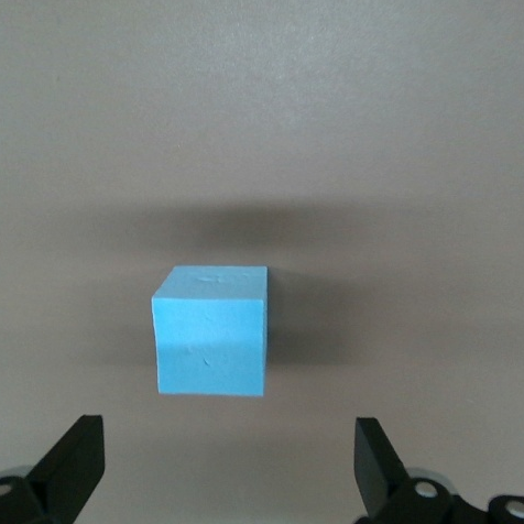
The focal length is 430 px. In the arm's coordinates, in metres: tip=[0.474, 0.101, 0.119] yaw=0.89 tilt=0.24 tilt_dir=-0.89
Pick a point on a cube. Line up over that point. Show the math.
Cube: at (210, 330)
Spot straight below the gripper: (243, 347)
Offset right in the image ≈ -0.017 m
Offset up in the image ≈ 0.010 m
Image right, in the arm's axes = (cos(yaw), sin(yaw)) = (cos(0.89), sin(0.89)) = (0.629, 0.777)
Image up, in the arm's axes = (-sin(yaw), cos(yaw)) = (-0.777, 0.629)
Move = offset right × image right + offset up × image up = -0.017 × (0.629, 0.777) + 0.010 × (-0.777, 0.629) = (-0.018, -0.007) m
New position = tip + move = (0.474, 0.101) + (-0.018, -0.007) = (0.456, 0.094) m
Distance to move = √((-0.018)² + (-0.007)²) = 0.019 m
Lined up before the move (within 0.02 m)? 0.019 < 0.02, so yes
